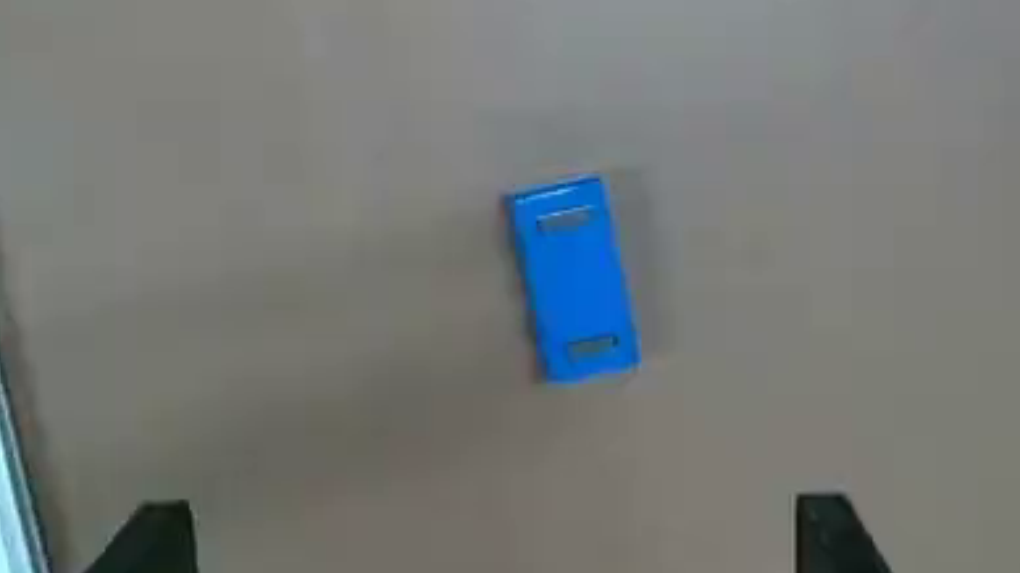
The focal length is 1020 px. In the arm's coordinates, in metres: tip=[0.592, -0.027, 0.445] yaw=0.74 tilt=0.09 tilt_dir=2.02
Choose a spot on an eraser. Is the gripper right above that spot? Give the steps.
Eraser: at (574, 279)
Spot straight below the gripper: (529, 226)
Gap right in the image ≈ 0.024 m
Gap up in the image ≈ -0.030 m
Image right, in the arm's axes = (cos(yaw), sin(yaw)) = (cos(0.74), sin(0.74)) = (0.738, 0.674)
Image up, in the arm's axes = (-sin(yaw), cos(yaw)) = (-0.674, 0.738)
Move = gap right × image right + gap up × image up = 0.024 × (0.738, 0.674) + (-0.030) × (-0.674, 0.738) = (0.038, -0.006) m
Goal = tip + move = (0.592, -0.027) + (0.038, -0.006) = (0.630, -0.033) m
Length of the move = √(0.038² + (-0.006)²) = 0.038 m
Lined up (within 0.02 m)? 0.038 ≥ 0.02, so no
